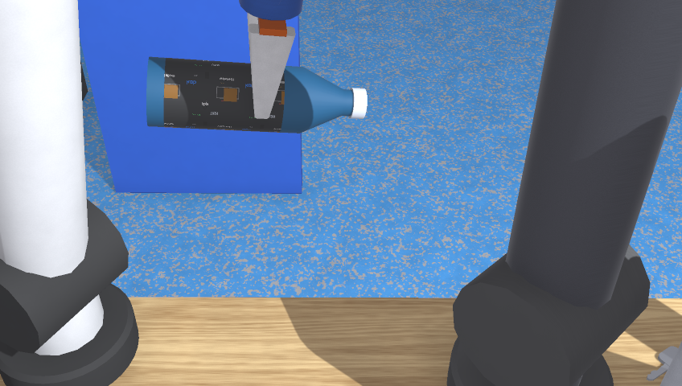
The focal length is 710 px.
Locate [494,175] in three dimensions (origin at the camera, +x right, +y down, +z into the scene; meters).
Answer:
(0.452, -0.051, 2.083)

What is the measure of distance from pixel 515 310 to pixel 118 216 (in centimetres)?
161.9

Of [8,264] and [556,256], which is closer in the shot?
[556,256]

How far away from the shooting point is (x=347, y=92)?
0.685m

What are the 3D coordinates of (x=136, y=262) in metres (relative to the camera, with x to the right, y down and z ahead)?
(-0.515, 0.175, 1.776)

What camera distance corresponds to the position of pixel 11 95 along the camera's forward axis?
1.252ft

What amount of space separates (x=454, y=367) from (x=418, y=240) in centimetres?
130.9

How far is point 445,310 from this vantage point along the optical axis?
0.643m

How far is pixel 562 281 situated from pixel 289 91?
316 millimetres

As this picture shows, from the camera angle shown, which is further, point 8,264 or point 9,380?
point 9,380

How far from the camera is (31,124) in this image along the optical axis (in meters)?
0.399

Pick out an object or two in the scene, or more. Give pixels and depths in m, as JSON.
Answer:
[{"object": "bottle", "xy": [232, 97], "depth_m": 0.640}]

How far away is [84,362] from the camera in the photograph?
0.548m

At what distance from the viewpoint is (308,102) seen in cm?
65.6

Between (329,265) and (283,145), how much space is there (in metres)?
0.352

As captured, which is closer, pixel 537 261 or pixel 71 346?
pixel 537 261

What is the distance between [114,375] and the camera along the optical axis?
569mm

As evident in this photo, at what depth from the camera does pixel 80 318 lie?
21.48 inches
